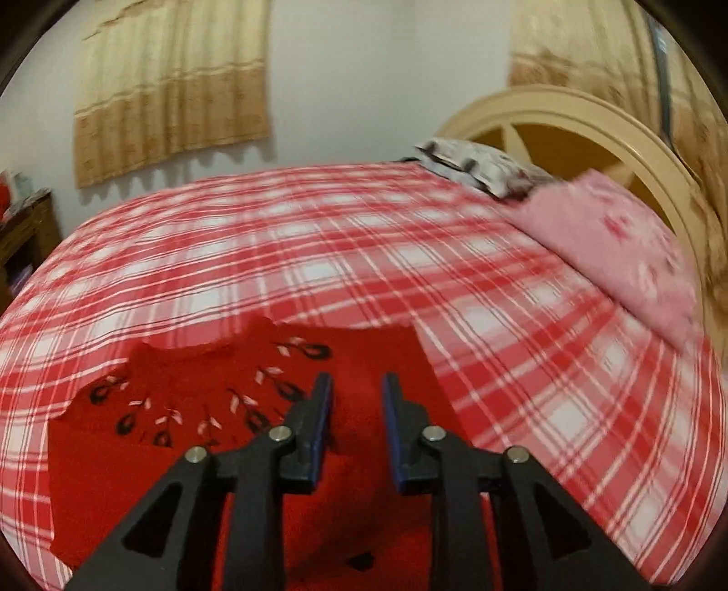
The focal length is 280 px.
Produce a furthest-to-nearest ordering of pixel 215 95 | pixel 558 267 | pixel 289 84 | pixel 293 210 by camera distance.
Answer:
pixel 289 84
pixel 215 95
pixel 293 210
pixel 558 267

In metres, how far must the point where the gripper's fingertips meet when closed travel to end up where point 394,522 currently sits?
0.113

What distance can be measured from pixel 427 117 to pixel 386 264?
5.350 feet

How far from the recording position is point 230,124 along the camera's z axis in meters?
1.386

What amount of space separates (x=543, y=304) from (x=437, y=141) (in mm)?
1017

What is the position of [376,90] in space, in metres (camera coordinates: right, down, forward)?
(0.156, -1.646, 1.596)

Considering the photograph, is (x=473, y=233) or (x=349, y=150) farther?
(x=349, y=150)

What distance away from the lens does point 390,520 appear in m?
0.149

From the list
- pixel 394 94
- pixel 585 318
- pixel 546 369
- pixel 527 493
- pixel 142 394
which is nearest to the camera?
pixel 527 493

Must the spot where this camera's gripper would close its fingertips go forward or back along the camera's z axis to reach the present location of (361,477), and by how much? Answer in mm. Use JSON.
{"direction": "forward", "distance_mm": 43}

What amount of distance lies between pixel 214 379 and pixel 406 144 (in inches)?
81.74

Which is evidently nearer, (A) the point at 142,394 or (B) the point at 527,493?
(B) the point at 527,493

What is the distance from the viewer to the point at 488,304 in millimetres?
357

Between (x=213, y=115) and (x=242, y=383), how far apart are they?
1.891 metres

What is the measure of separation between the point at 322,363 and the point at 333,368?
1.2 centimetres

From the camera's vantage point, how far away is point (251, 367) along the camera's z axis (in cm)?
25.2

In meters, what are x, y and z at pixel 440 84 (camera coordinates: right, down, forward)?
(0.515, -1.386, 1.227)

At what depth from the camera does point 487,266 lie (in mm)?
442

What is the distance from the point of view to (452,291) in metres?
0.375

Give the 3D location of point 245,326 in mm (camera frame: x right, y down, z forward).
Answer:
(-126, 17, 300)

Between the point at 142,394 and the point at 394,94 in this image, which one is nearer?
the point at 142,394

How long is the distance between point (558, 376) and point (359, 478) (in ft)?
0.833

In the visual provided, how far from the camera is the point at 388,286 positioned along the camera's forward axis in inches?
14.71

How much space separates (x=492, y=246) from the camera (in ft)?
1.660

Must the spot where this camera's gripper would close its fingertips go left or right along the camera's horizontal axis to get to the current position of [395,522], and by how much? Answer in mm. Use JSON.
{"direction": "right", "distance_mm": 27}

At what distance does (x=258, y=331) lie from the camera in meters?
0.282

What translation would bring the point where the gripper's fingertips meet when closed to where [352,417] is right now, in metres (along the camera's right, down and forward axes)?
(-0.002, 0.053, 0.086)
